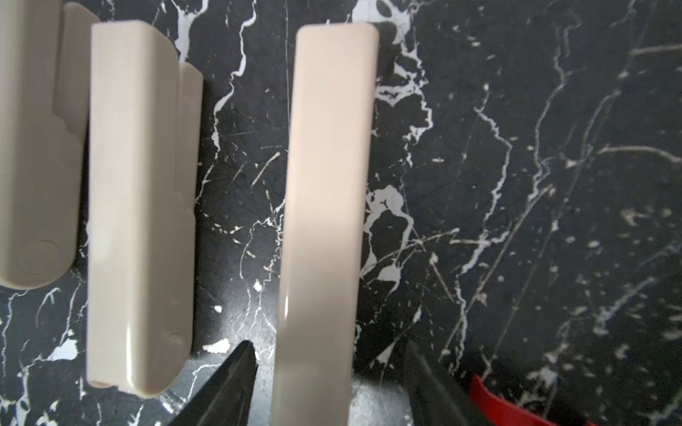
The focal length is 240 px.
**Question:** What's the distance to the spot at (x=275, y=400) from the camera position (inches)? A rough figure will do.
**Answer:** 3

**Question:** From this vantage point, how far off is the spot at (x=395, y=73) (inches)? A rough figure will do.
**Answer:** 4

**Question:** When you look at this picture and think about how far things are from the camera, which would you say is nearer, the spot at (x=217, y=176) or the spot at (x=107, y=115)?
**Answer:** spot at (x=107, y=115)

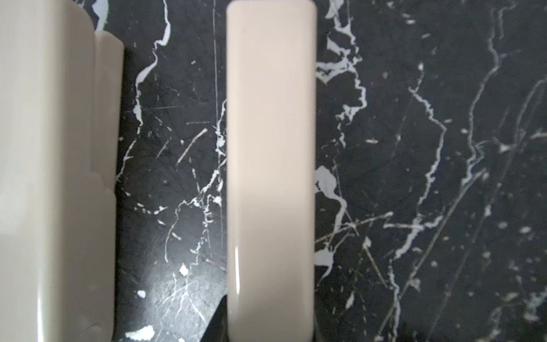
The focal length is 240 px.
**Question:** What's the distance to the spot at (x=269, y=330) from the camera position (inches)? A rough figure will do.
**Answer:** 3

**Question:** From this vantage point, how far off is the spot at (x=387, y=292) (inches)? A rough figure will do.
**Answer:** 4

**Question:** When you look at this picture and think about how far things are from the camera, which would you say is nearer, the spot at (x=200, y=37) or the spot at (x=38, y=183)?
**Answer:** spot at (x=38, y=183)

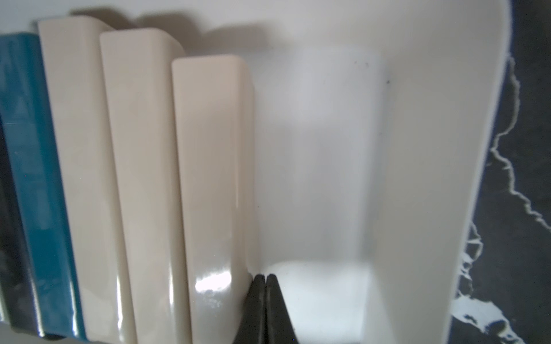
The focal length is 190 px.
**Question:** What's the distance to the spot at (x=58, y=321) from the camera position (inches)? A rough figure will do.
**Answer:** 4

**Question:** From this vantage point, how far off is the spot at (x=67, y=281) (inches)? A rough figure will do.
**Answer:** 3

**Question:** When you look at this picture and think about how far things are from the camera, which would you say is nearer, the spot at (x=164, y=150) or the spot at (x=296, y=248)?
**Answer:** spot at (x=164, y=150)

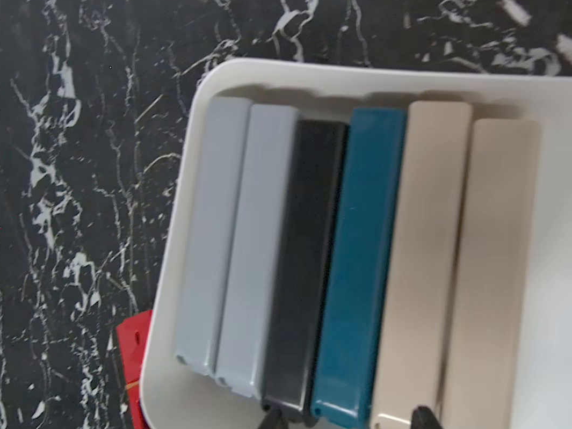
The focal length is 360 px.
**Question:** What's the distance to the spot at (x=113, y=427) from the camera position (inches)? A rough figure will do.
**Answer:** 11

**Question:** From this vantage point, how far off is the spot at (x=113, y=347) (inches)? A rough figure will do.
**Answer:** 11

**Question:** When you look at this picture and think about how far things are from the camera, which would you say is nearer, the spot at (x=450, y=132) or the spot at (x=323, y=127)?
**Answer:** spot at (x=450, y=132)

